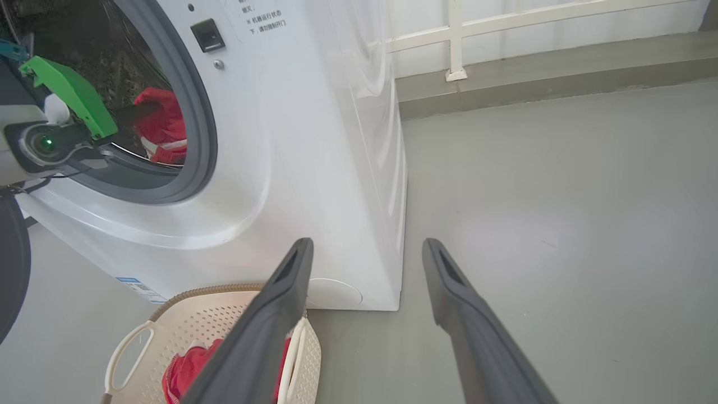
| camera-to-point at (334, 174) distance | 11 inches. |
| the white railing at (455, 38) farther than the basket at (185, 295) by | 16 inches. |
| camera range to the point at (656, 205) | 19 inches. |
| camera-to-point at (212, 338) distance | 19 inches. |
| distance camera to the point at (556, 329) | 15 inches. |
